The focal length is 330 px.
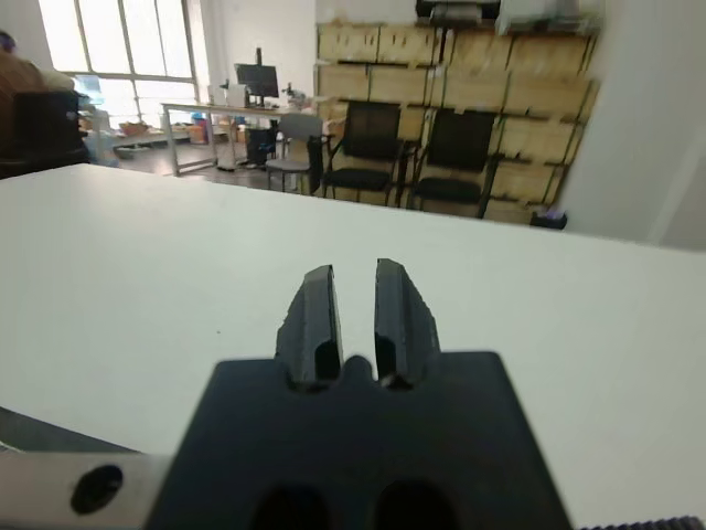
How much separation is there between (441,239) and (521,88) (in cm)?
220.7

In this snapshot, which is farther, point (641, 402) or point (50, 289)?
point (50, 289)

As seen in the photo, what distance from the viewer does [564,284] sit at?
0.393 meters

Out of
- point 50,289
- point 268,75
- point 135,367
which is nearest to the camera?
point 135,367

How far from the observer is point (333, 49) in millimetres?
2409

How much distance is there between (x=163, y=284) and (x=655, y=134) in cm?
241.2

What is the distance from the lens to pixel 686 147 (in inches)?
63.53

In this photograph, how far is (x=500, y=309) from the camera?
1.091ft

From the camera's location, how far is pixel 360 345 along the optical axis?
0.870 feet

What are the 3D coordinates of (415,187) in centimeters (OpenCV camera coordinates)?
(33.2, -63.1, 214.9)

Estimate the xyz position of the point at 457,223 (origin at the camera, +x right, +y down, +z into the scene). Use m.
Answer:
(0.157, -0.101, 0.557)

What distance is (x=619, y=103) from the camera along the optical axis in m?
1.897

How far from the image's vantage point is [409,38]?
2219 millimetres

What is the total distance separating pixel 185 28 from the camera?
3.855 metres

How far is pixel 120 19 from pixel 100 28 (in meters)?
0.272

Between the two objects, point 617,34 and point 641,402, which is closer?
point 641,402

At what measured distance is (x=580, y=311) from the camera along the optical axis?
34.0 cm

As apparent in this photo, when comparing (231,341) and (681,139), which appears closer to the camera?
(231,341)

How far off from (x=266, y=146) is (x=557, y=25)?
8.887ft

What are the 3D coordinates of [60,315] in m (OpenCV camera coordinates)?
(-0.252, 0.026, 0.266)

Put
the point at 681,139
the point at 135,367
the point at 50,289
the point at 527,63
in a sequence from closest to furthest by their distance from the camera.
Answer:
the point at 135,367 → the point at 50,289 → the point at 681,139 → the point at 527,63

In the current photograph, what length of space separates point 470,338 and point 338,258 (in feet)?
0.620

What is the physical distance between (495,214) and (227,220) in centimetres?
231.2
